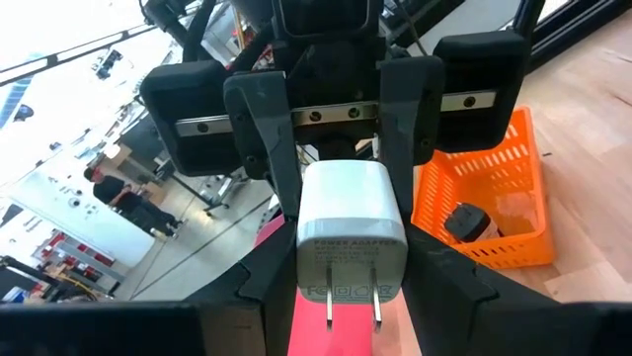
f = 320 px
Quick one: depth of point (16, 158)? Maybe 405 cm.
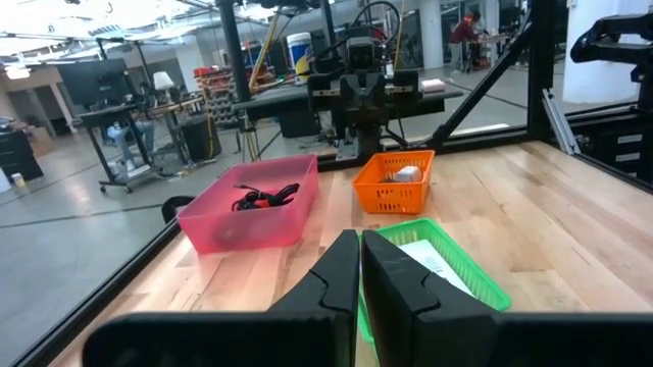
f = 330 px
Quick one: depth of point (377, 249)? Maybe 9 cm.
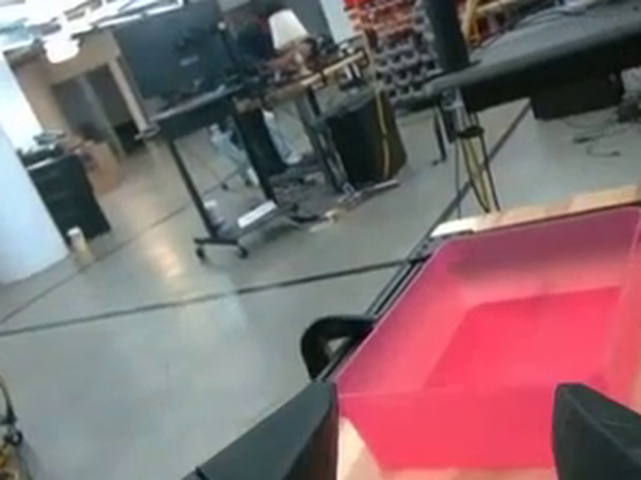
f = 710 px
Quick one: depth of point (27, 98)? Maybe 529 cm.
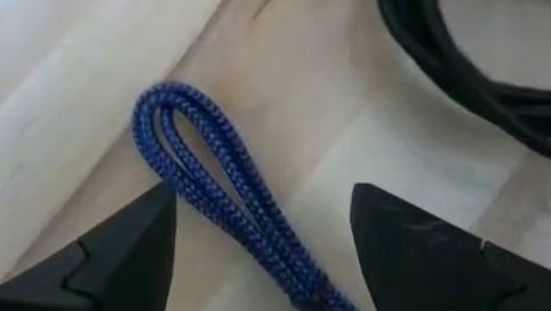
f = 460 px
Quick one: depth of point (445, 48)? Maybe 12 cm.
